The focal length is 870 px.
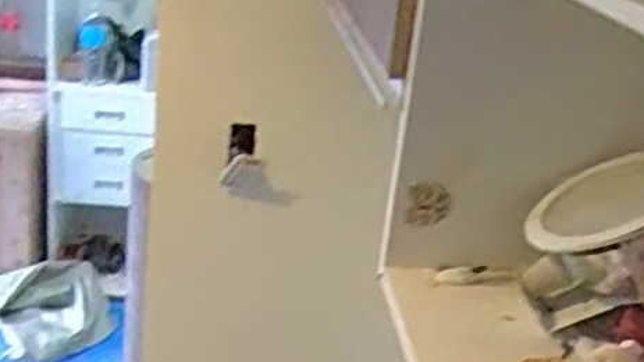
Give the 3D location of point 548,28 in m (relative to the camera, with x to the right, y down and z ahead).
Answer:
(0.237, -0.159, 0.899)

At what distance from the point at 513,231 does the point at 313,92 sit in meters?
0.829

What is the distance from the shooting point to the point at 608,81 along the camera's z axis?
0.910m

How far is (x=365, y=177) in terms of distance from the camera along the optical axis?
1.860 m

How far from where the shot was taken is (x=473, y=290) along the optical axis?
949mm

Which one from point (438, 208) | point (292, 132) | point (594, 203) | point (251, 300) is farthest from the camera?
point (251, 300)

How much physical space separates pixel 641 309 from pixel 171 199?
122.9 centimetres

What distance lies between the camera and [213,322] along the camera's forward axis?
2.055 m

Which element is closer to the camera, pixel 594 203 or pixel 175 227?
pixel 594 203

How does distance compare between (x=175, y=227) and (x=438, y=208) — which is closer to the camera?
(x=438, y=208)

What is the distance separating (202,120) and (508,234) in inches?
35.46

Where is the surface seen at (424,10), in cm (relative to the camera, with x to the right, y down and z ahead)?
(10.6, -17.6, 89.2)

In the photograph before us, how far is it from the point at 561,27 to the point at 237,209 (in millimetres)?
1117

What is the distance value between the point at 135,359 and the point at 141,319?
11.0 cm

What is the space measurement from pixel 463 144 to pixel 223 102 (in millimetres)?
856

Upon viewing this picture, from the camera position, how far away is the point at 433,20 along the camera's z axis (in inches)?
35.30

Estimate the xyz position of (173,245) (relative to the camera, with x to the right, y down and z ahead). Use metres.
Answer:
(-0.332, 0.144, 1.954)

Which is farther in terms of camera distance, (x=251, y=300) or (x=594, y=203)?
(x=251, y=300)

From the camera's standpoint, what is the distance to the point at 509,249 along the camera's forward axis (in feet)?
3.187

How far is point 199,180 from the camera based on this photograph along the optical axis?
1.840 metres

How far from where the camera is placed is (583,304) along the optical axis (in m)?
0.889

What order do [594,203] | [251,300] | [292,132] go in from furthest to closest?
[251,300]
[292,132]
[594,203]

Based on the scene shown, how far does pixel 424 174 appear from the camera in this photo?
3.106 feet
